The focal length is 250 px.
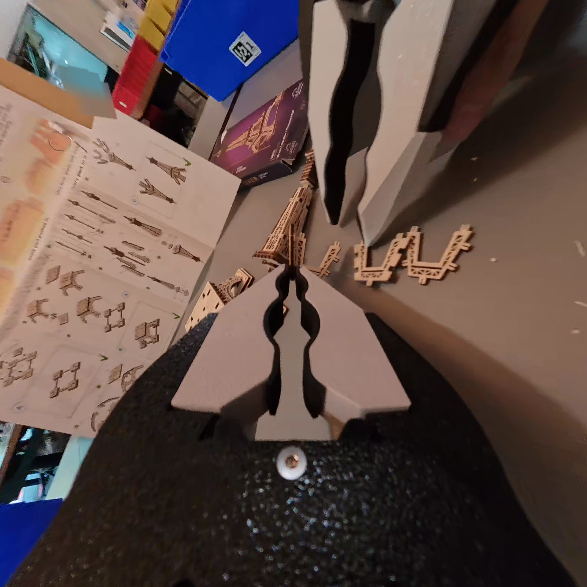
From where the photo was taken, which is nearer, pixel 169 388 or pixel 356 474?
pixel 356 474

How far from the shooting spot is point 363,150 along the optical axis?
178mm

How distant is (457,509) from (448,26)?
12.6cm

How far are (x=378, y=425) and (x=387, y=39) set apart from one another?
13.1 centimetres

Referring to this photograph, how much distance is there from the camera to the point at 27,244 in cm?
28.4

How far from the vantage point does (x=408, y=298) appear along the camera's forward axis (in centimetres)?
12.8

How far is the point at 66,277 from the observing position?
0.909ft

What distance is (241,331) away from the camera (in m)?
0.088

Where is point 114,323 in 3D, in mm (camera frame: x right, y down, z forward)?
(-213, 35, 292)

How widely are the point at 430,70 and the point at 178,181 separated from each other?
0.871ft

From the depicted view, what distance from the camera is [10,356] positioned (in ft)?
0.853

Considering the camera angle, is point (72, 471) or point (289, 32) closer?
point (289, 32)

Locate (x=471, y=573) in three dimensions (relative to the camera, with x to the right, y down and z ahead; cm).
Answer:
(2.7, 4.3, 3.8)

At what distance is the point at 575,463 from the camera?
0.078m

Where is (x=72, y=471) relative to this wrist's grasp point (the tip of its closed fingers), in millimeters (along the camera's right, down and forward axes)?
(-408, 344, 303)

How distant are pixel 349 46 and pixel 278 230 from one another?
10.8 centimetres

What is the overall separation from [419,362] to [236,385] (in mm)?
56

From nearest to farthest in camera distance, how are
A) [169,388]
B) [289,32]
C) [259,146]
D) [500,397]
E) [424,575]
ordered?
[424,575], [169,388], [500,397], [259,146], [289,32]

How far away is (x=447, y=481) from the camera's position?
0.048m

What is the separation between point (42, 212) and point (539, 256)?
438 mm

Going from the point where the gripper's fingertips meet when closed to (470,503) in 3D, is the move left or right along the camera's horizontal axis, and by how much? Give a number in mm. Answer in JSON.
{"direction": "right", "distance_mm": 32}

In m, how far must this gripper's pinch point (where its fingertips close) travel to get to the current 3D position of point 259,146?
0.173

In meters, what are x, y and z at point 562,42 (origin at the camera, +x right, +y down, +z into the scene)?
(0.123, -0.115, 0.113)

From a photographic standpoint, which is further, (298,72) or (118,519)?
(298,72)

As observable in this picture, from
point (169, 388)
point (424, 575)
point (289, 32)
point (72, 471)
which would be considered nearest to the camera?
point (424, 575)

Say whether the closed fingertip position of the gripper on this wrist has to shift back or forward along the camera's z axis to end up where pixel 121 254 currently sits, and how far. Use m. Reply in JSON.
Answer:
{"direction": "forward", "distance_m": 0.130}

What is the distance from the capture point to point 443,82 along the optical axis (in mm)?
82
